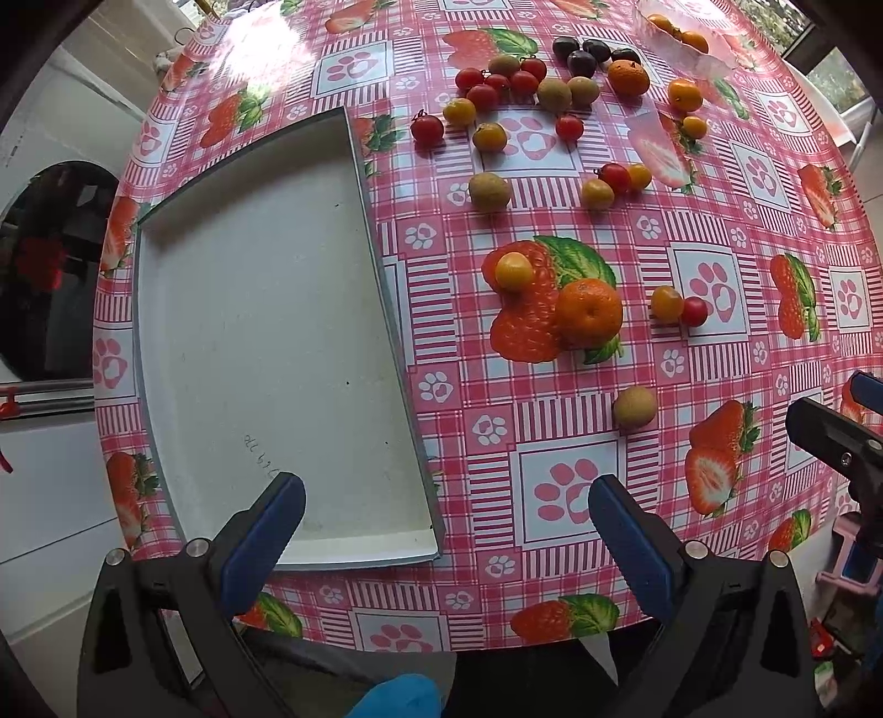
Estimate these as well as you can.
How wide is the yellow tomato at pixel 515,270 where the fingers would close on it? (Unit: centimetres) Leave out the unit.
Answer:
2.2
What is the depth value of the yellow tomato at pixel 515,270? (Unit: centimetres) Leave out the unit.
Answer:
18.4
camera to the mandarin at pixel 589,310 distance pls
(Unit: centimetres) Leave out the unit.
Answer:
16.6
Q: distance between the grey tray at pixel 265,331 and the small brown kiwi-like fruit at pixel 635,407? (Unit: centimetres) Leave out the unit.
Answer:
24.1
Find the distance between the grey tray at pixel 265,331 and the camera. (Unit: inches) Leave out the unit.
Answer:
8.3
